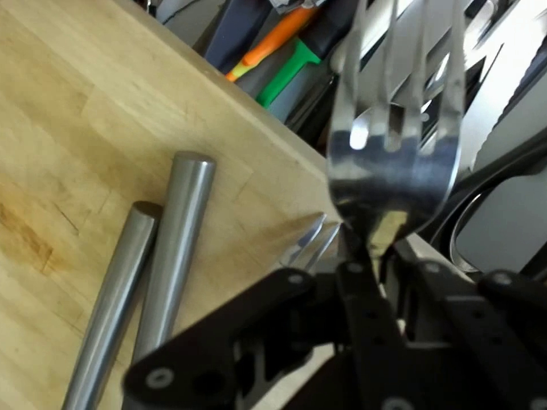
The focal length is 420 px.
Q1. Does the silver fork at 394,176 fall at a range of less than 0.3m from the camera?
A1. yes

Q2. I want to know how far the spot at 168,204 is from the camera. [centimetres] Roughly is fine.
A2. About 22cm from the camera.

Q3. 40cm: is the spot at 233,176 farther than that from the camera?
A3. no

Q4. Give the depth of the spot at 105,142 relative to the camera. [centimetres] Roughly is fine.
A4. It's roughly 25cm from the lens.

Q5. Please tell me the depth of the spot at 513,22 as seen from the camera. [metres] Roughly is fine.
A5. Maybe 0.31m.

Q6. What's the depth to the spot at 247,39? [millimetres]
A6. 382mm from the camera.

